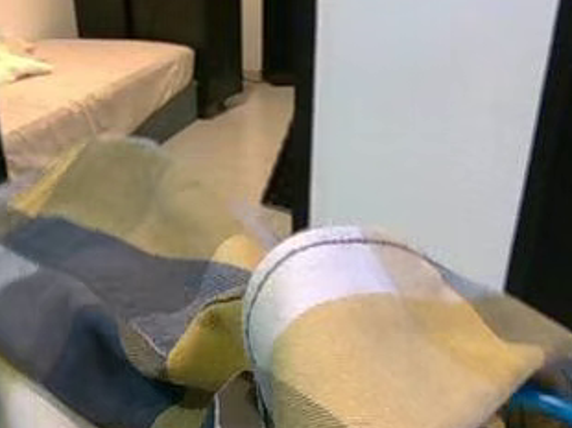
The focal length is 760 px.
Q1. In terms of distance from the camera, does the point at (357, 419) exceed the point at (165, 318)?
A1. No.

Q2. The point at (403, 286) — depth?
A2. 101 mm.

Q3. Guess how far the point at (366, 395) is from the lens.
A3. 79 mm.

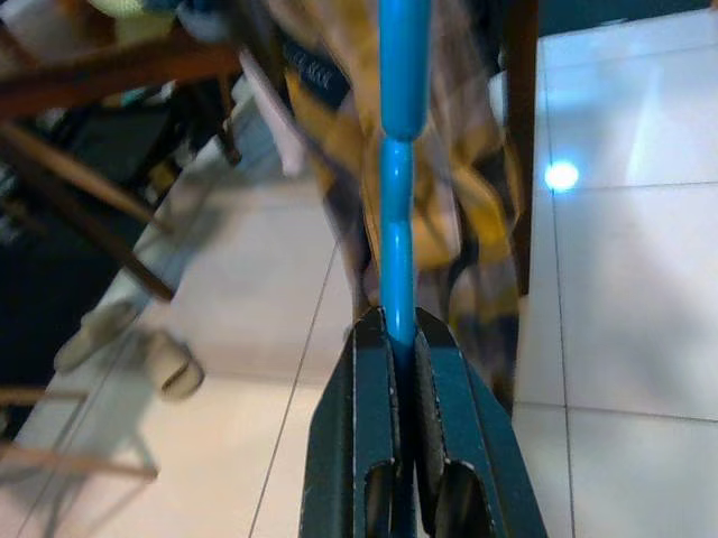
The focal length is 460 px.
Q4. In terms of distance from the camera, does the point at (507, 492) exceed the point at (576, 284)?
A4. No.

Q5. The point at (623, 256) — depth?
A5. 897 mm.

Q6. Guess how far the point at (561, 219) is from the lens.
A6. 987 mm.

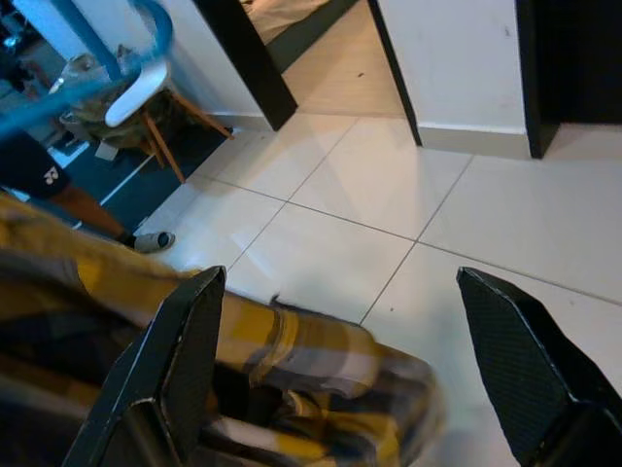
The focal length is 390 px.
Q7. In terms of distance from the camera, does the point at (390, 53) exceed the point at (122, 402)?
A7. Yes.

Q8. The point at (604, 416) — depth?
A8. 63 mm.

Q9. Guess how far the point at (545, 393) is from the lens.
A9. 72 mm.

